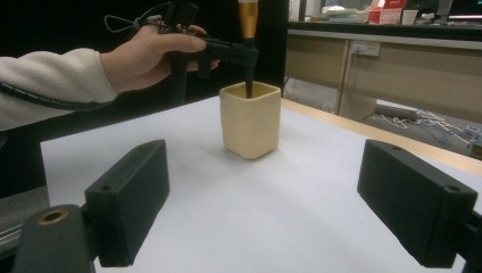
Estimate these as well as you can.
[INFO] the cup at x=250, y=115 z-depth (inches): 14.6
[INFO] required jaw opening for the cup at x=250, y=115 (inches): 3.7
